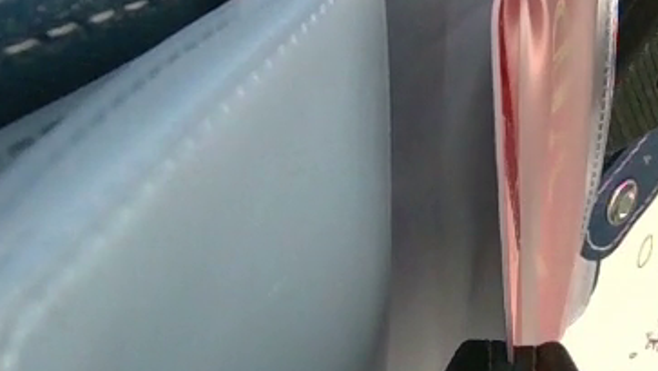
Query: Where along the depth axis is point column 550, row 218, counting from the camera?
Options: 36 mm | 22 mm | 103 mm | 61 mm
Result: 103 mm
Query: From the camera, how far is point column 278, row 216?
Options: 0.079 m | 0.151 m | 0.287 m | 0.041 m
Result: 0.079 m
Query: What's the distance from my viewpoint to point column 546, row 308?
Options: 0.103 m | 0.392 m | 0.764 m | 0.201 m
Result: 0.103 m
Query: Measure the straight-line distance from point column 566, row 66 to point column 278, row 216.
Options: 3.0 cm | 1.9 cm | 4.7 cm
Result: 4.7 cm
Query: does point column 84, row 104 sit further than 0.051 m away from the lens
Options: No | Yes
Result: Yes
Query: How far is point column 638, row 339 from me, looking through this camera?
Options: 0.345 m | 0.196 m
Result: 0.196 m
